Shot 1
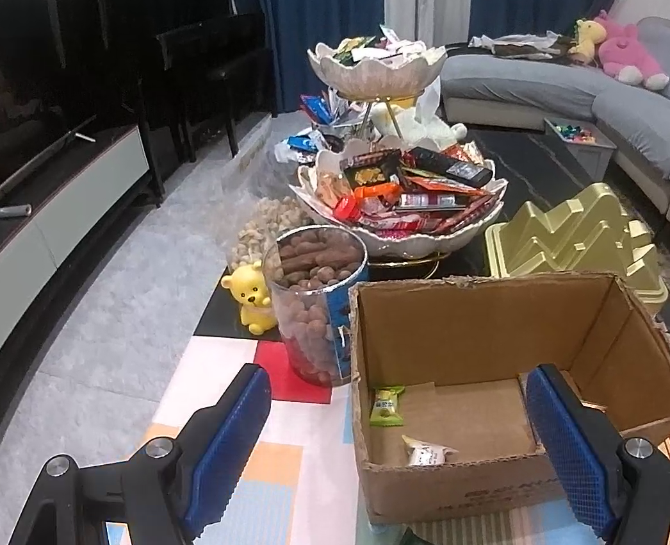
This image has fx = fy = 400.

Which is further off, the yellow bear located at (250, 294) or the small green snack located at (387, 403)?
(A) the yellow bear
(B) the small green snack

A

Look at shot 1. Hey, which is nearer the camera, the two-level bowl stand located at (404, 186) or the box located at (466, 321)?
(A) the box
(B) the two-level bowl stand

A

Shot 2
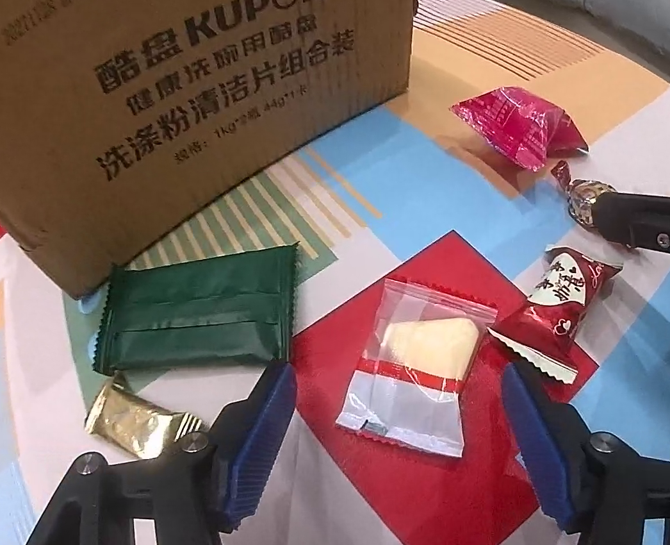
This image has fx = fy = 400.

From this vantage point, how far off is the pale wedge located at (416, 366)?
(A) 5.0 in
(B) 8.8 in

A

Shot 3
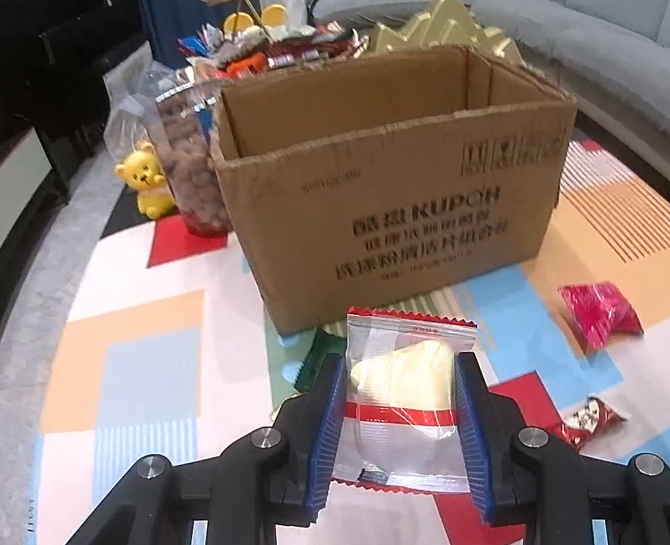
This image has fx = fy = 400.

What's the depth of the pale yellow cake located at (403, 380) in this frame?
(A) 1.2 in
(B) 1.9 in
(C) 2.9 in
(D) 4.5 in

D

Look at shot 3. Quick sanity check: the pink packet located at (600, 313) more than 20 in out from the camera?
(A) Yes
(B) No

B

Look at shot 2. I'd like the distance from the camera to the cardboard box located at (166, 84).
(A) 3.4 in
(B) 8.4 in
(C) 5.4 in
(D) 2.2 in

C

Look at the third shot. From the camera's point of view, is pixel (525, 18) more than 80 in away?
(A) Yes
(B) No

B

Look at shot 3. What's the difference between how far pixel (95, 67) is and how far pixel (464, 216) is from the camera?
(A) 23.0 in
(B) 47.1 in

B

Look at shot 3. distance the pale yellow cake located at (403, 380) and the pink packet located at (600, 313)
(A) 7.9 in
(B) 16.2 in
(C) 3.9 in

A

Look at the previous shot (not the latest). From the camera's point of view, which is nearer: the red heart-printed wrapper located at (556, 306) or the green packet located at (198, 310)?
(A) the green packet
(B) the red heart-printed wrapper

B

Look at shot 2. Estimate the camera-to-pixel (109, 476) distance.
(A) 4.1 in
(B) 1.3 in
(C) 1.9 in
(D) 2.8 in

D

